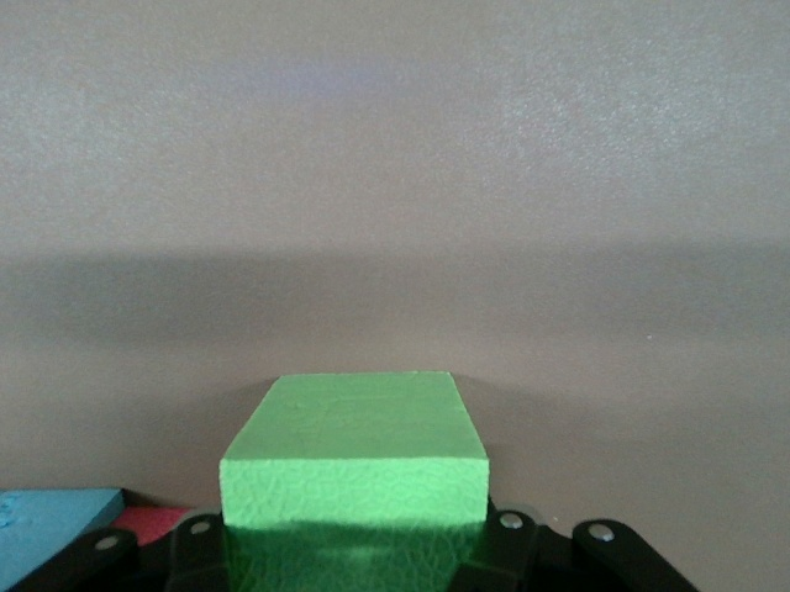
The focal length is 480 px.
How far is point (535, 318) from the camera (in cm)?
16.2
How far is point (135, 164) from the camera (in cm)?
15.3
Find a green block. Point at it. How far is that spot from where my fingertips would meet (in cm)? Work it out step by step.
Where the fingertips would meet: at (366, 471), depth ≈ 16.4 cm
Green block: at (354, 474), depth ≈ 10.9 cm
Ahead = object depth - fingertip depth = 10.9 - 16.4 = -5.5 cm
Right of the fingertips ≈ 0.1 cm
Down from the fingertips ≈ -1.9 cm
Total distance = √(ahead² + right² + down²) = √((-5.5)² + 0.1² + (-1.9)²) = 5.8 cm
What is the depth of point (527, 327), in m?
0.16
